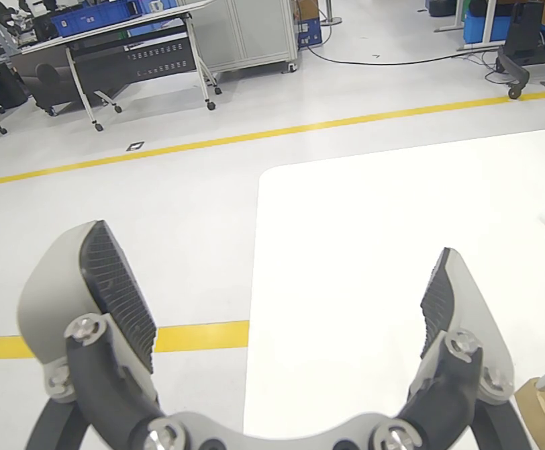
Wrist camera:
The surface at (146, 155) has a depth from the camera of 2.15 m.
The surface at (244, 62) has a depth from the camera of 2.75 m.
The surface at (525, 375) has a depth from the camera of 0.24 m.
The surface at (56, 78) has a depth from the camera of 2.82 m.
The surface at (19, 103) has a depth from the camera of 3.66 m.
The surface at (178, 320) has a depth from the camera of 1.17 m.
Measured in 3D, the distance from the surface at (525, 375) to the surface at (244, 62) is 2.96 m.
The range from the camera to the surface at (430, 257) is 0.34 m.
